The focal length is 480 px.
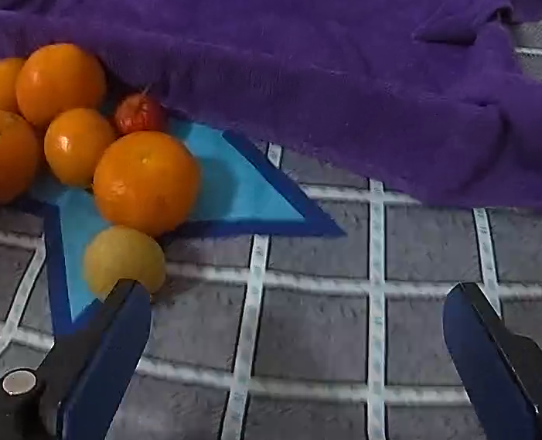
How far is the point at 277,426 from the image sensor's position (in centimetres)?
13.5

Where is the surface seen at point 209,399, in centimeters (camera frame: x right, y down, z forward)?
(-1.9, 5.6, 14.0)

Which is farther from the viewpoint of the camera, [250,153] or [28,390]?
[250,153]

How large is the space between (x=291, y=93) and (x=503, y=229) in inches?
3.92

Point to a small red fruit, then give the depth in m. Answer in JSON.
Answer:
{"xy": [141, 114], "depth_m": 0.187}

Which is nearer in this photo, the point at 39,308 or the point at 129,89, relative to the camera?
the point at 39,308

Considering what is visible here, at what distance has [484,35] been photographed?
198 millimetres

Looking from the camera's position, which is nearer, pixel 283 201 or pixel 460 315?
pixel 460 315

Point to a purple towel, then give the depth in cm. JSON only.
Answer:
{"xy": [286, 22], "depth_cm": 24.1}

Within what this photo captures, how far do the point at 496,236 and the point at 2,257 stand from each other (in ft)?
0.64

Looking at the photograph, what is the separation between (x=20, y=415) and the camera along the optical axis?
68 mm

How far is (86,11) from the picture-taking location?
9.89 inches

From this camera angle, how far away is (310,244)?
17.3 cm

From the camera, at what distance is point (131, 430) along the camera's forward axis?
0.13 meters

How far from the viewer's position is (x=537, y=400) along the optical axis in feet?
0.22

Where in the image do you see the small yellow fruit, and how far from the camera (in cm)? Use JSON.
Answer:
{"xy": [124, 257], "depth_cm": 14.9}

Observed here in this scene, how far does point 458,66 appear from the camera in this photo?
0.693ft

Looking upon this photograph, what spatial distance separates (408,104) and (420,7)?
12.9 cm

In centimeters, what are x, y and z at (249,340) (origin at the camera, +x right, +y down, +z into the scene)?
(-0.7, 3.9, 15.2)

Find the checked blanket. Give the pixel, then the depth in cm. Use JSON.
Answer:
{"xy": [363, 410], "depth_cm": 13.8}

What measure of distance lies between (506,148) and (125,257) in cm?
14.3
